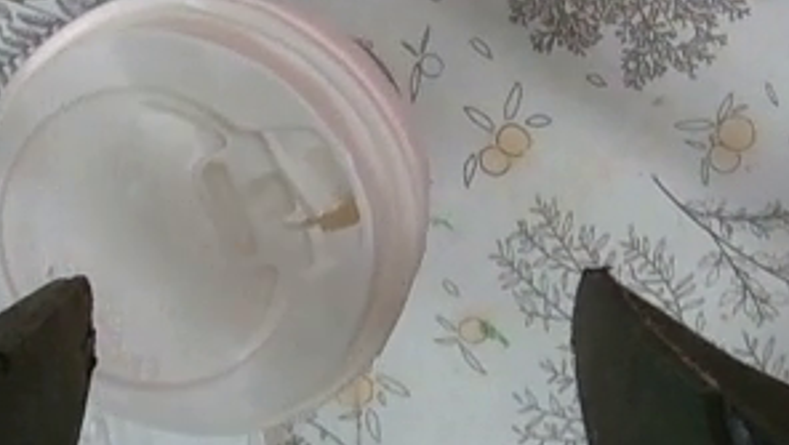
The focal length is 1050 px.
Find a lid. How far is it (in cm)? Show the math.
Location: (201, 155)
Endpoints: (70, 27), (350, 376)
Size in the image = sqrt((350 - 70)^2 + (376 - 27)^2) = 447 px
Physical size ≈ 8.3 cm
Depth = focal length * physical size / size in the image = 1050 * 8.3 / 447 = 19.5 cm
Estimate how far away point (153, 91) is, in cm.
19.2
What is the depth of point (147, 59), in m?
0.190
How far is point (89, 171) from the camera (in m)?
0.198
